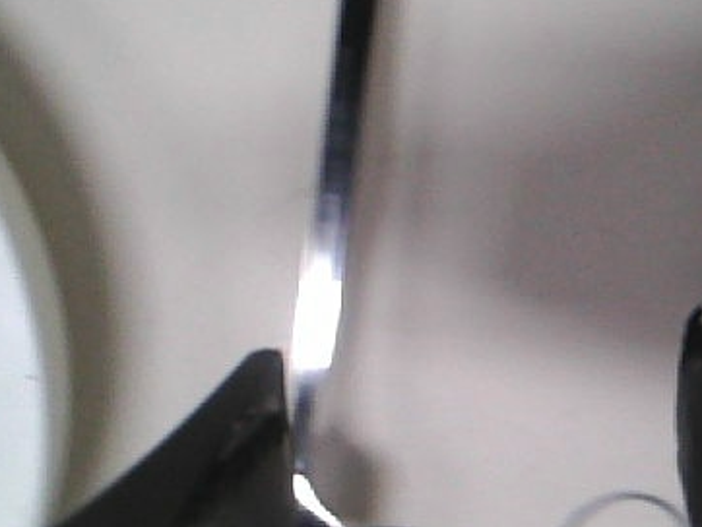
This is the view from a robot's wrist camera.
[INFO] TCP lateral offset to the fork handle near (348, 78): 2.4 centimetres to the left.
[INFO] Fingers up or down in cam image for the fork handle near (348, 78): Up.
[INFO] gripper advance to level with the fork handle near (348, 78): 6.3 centimetres.
